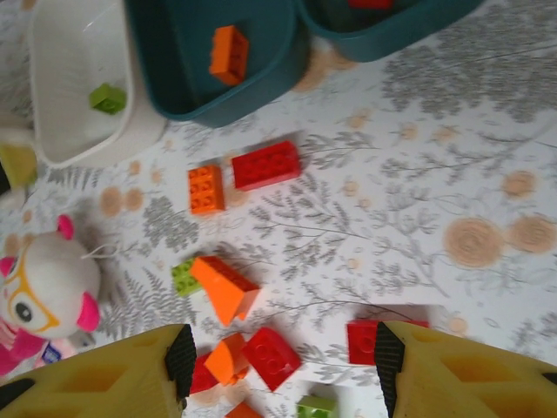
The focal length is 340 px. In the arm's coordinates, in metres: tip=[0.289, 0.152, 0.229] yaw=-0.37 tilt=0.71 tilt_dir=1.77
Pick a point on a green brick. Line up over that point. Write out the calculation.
Green brick: at (314, 404)
Where the gripper would land: (390, 283)
Gap right in the picture ≈ -0.066 m
Gap up in the picture ≈ -0.101 m
Picture right, in the arm's axes = (cos(yaw), sin(yaw)) = (cos(-0.37), sin(-0.37)) = (0.932, -0.362)
Picture up, in the arm's axes = (-sin(yaw), cos(yaw)) = (0.362, 0.932)
Move = gap right · picture right + gap up · picture up = -0.066 · (0.932, -0.362) + (-0.101) · (0.362, 0.932) = (-0.098, -0.070) m
Goal = tip + move = (0.289, 0.152) + (-0.098, -0.070) = (0.191, 0.082) m
Distance to move = √((-0.098)² + (-0.070)²) = 0.120 m
Lined up before moving (within 0.02 m)? 0.120 ≥ 0.02, so no
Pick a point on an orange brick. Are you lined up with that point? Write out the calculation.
Orange brick: at (205, 178)
Where the gripper would land: (390, 283)
Gap right in the picture ≈ -0.175 m
Gap up in the picture ≈ 0.105 m
Picture right, in the arm's axes = (cos(yaw), sin(yaw)) = (cos(-0.37), sin(-0.37)) = (0.932, -0.362)
Picture up, in the arm's axes = (-sin(yaw), cos(yaw)) = (0.362, 0.932)
Move = gap right · picture right + gap up · picture up = -0.175 · (0.932, -0.362) + 0.105 · (0.362, 0.932) = (-0.125, 0.161) m
Goal = tip + move = (0.289, 0.152) + (-0.125, 0.161) = (0.164, 0.313) m
Distance to move = √((-0.125)² + 0.161²) = 0.204 m
Lined up (within 0.02 m)? 0.204 ≥ 0.02, so no
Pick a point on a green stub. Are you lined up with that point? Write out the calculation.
Green stub: at (107, 99)
Where the gripper would land: (390, 283)
Gap right in the picture ≈ -0.312 m
Gap up in the picture ≈ 0.218 m
Picture right, in the arm's axes = (cos(yaw), sin(yaw)) = (cos(-0.37), sin(-0.37)) = (0.932, -0.362)
Picture up, in the arm's axes = (-sin(yaw), cos(yaw)) = (0.362, 0.932)
Move = gap right · picture right + gap up · picture up = -0.312 · (0.932, -0.362) + 0.218 · (0.362, 0.932) = (-0.212, 0.316) m
Goal = tip + move = (0.289, 0.152) + (-0.212, 0.316) = (0.077, 0.468) m
Distance to move = √((-0.212)² + 0.316²) = 0.381 m
Lined up (within 0.02 m)? 0.381 ≥ 0.02, so no
